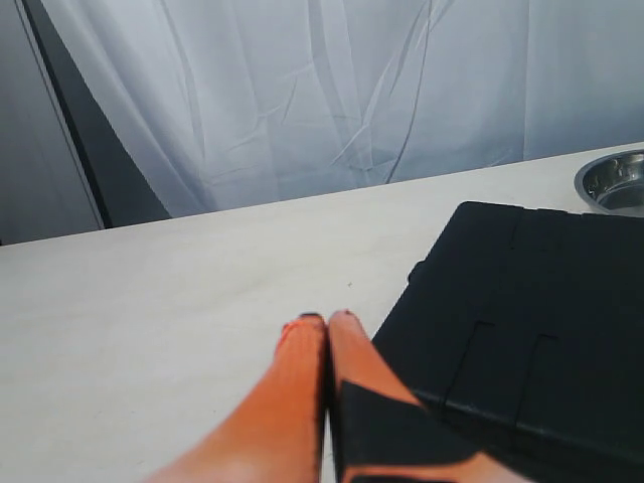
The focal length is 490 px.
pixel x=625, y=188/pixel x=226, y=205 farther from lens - Pixel x=226, y=205.
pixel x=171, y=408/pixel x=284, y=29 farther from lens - Pixel x=284, y=29.
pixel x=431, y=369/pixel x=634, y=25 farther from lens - Pixel x=634, y=25.
